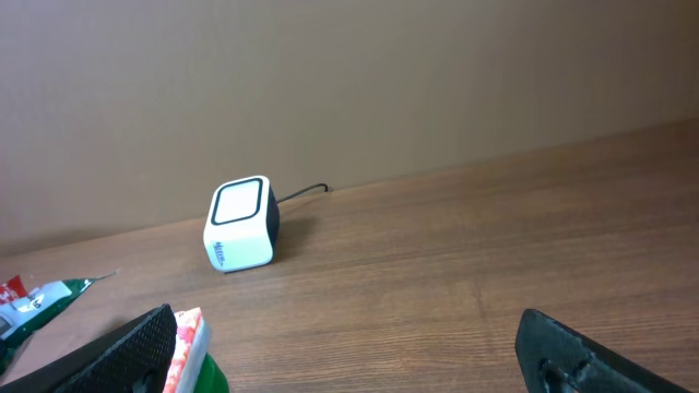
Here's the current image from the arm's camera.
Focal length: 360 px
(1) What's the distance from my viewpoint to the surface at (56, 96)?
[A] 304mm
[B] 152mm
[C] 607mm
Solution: [C] 607mm
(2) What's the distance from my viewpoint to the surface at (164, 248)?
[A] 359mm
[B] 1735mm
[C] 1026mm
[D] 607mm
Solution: [D] 607mm
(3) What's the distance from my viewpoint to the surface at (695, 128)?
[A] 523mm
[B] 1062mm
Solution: [A] 523mm
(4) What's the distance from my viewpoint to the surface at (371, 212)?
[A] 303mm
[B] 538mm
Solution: [B] 538mm
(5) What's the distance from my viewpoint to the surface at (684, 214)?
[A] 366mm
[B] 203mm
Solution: [A] 366mm
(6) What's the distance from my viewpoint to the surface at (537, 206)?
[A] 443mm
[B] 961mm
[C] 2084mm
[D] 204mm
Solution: [A] 443mm
